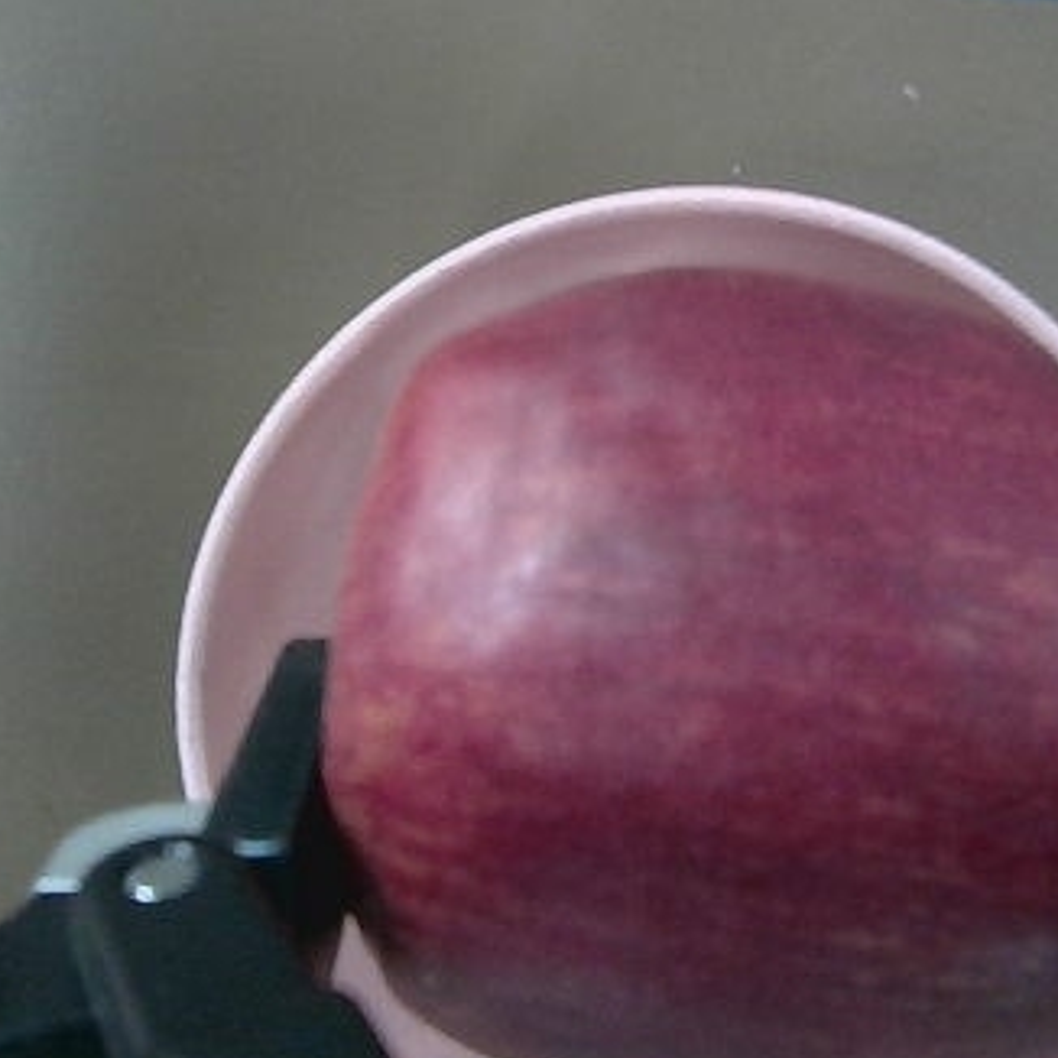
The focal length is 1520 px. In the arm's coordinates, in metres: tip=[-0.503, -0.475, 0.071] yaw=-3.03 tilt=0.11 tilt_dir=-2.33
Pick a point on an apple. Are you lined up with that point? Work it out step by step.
Apple: at (748, 718)
Going straight down, the gripper lands at: (707, 716)
Gap right in the picture: about -0.002 m
Gap up in the picture: about 0.015 m
Picture right, in the arm's axes = (cos(yaw), sin(yaw)) = (cos(-3.03), sin(-3.03)) = (-0.994, -0.111)
Picture up, in the arm's axes = (-sin(yaw), cos(yaw)) = (0.111, -0.994)
Move = gap right * picture right + gap up * picture up = -0.002 * (-0.994, -0.111) + 0.015 * (0.111, -0.994) = (0.004, -0.015) m
Target = tip + move = (-0.503, -0.475) + (0.004, -0.015) = (-0.499, -0.490) m
Distance to move = sqrt(0.004^2 + (-0.015)^2) = 0.016 m
Lined up (within 0.02 m)? 0.016 < 0.02, so yes
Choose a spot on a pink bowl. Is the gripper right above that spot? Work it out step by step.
Pink bowl: at (270, 556)
Going straight down, the gripper lands at: (707, 716)
Gap right in the picture: about -0.048 m
Gap up in the picture: about 0.012 m
Picture right, in the arm's axes = (cos(yaw), sin(yaw)) = (cos(-3.03), sin(-3.03)) = (-0.994, -0.111)
Picture up, in the arm's axes = (-sin(yaw), cos(yaw)) = (0.111, -0.994)
Move = gap right * picture right + gap up * picture up = -0.048 * (-0.994, -0.111) + 0.012 * (0.111, -0.994) = (0.049, -0.007) m
Target = tip + move = (-0.503, -0.475) + (0.049, -0.007) = (-0.454, -0.482) m
Distance to move = sqrt(0.049^2 + (-0.007)^2) = 0.049 m
Lined up (within 0.02 m)? 0.049 >= 0.02, so no
